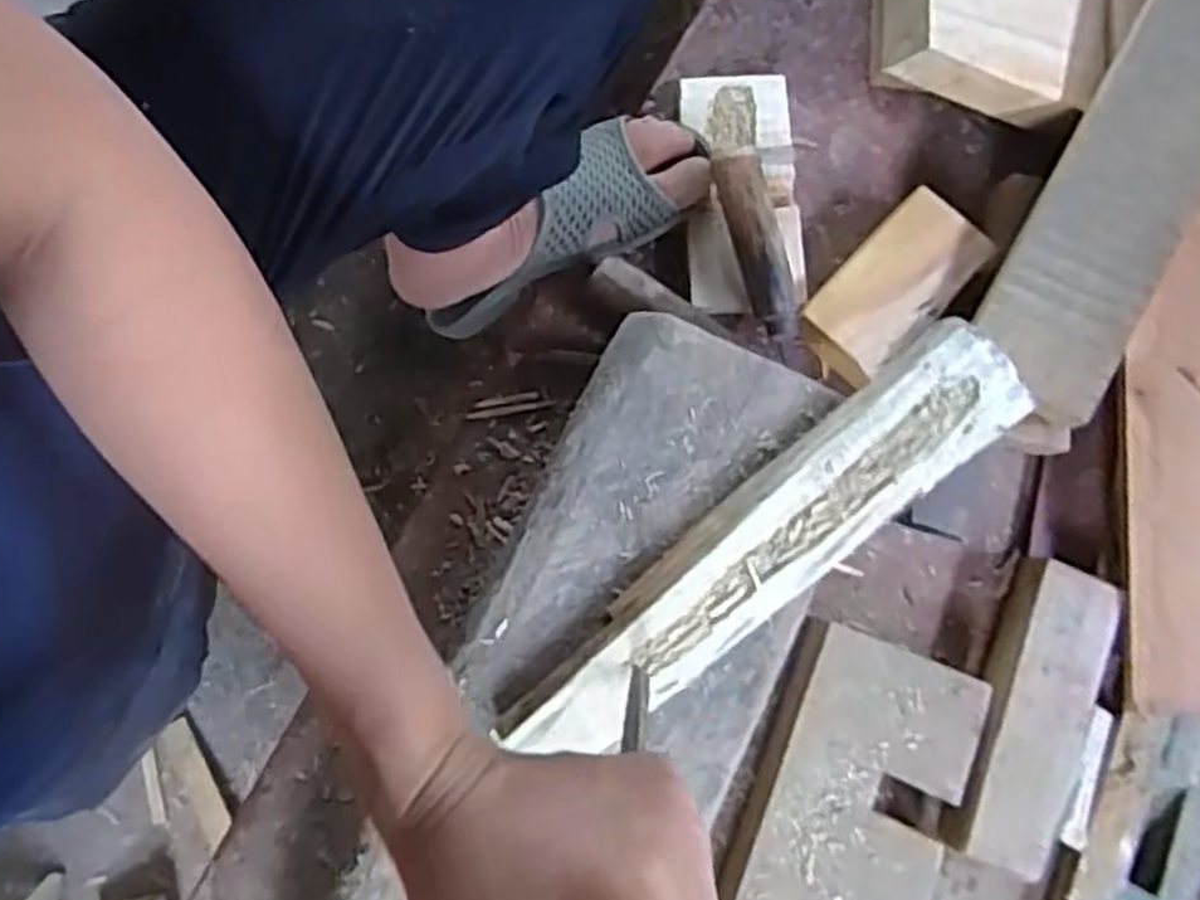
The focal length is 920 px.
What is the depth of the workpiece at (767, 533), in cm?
45.8
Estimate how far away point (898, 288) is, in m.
0.60
